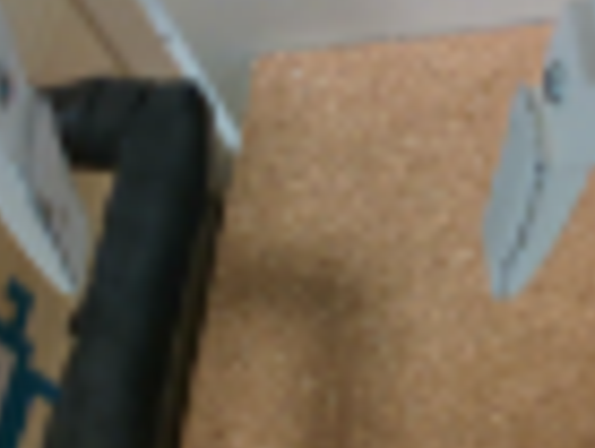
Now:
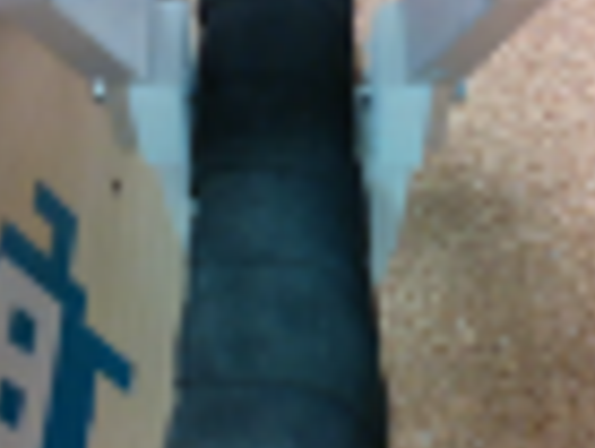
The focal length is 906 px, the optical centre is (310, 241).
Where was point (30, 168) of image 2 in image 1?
[6, 269]
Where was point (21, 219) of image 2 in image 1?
out of view
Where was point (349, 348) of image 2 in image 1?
out of view
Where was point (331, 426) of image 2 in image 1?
out of view
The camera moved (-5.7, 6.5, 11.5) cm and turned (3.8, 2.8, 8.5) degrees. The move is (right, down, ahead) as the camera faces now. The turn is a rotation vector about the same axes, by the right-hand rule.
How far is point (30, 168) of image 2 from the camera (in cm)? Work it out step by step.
In image 1: (6, 269)
Lens distortion: small
With the camera's turn undone = (6, 269) rotated by (-3.8, -2.8, -8.5) degrees = (-34, 379)
Parallax in y = 379 - 168 = 211 px
Pixels from centre = 379 - 241 = 138 px
Depth = (focal length * move down - pixels from centre * move ahead) / parallax = (906 * 6.5 - 138 * 11.5) / 211 = (5889 - 1587) / 211 = 4302 / 211 = 20.4 cm
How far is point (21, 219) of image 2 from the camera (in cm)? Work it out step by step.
In image 1: out of view, so can't triangulate
Depth: about 19.5 cm
